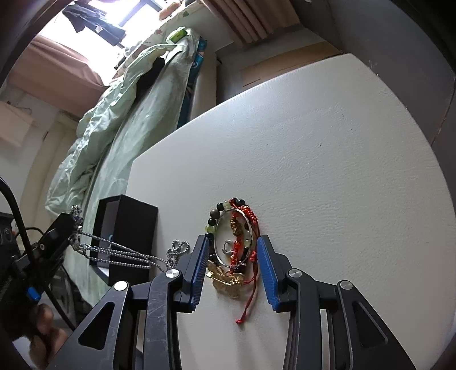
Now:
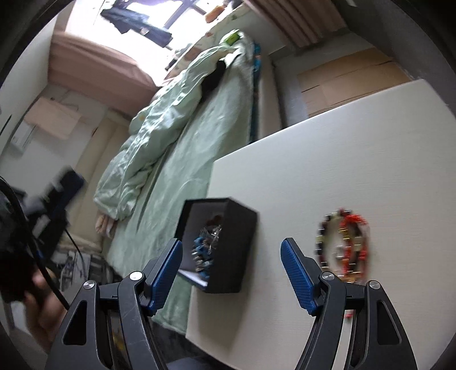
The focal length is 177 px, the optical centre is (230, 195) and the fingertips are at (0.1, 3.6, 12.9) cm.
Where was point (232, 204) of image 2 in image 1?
[126, 200]
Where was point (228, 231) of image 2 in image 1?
[122, 227]
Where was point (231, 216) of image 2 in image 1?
[125, 212]
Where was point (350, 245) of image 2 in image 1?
[238, 239]
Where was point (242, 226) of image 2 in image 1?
[138, 222]
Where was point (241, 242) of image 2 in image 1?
[139, 237]
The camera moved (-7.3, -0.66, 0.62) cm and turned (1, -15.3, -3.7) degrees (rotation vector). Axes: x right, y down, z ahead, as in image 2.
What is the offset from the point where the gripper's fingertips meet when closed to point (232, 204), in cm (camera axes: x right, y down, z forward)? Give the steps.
Same point in image 1: (126, 200)
Lens distortion: too large to triangulate
Estimated depth ≈ 20.0 cm
Right of the camera = (x - centre x) × depth / focal length = (232 - 230) × 20.0 / 177 = 0.2 cm
Down from the camera = (y - centre y) × depth / focal length = (204 - 195) × 20.0 / 177 = 1.0 cm
From the fingertips = (right, down, depth) - fingertips = (0.2, 1.0, 20.0) - (0.1, 3.6, 12.9) = (0.1, -2.6, 7.1) cm
If I closed now, would that point be between the fingertips? no
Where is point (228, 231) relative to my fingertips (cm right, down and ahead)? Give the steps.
Same point in image 1: (122, 227)
Lens distortion: too large to triangulate
Estimated depth ≈ 19.4 cm
Right of the camera = (x - centre x) × depth / focal length = (228 - 230) × 19.4 / 177 = -0.2 cm
Down from the camera = (y - centre y) × depth / focal length = (231 - 195) × 19.4 / 177 = 3.9 cm
From the fingertips = (right, down, depth) - fingertips = (-0.2, 3.9, 19.4) - (0.1, 3.6, 12.9) = (-0.3, 0.3, 6.5) cm
If I closed now, would that point be between the fingertips? no
